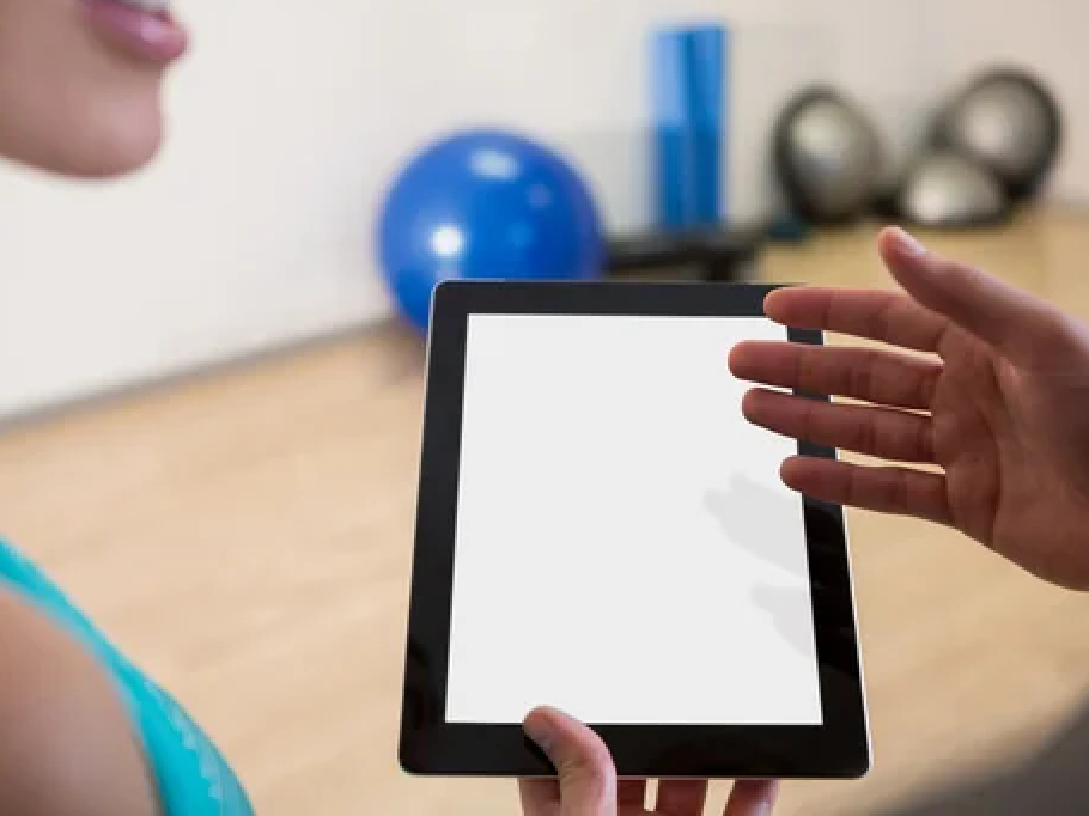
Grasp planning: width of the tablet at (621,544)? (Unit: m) ~0.202 m
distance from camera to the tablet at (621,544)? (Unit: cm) ~89.8 cm
